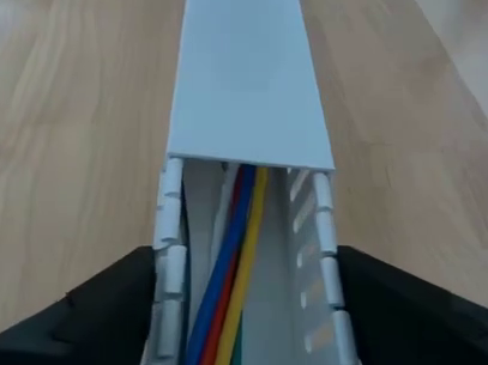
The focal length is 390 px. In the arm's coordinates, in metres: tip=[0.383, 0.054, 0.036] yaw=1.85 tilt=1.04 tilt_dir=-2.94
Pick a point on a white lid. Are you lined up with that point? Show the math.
White lid: pixel (246, 84)
Where the gripper would land, going straight down: (241, 284)
Offset right in the picture ≈ -0.002 m
Offset up in the picture ≈ 0.054 m
Picture right, in the arm's axes = (cos(yaw), sin(yaw)) = (cos(1.85), sin(1.85)) = (-0.276, 0.961)
Picture up, in the arm's axes = (-sin(yaw), cos(yaw)) = (-0.961, -0.276)
Move = offset right * picture right + offset up * picture up = -0.002 * (-0.276, 0.961) + 0.054 * (-0.961, -0.276) = (-0.051, -0.017) m
New position = tip + move = (0.383, 0.054) + (-0.051, -0.017) = (0.332, 0.037) m
Distance to move = sqrt((-0.051)^2 + (-0.017)^2) = 0.054 m
Lined up (within 0.02 m)? 0.054 >= 0.02, so no
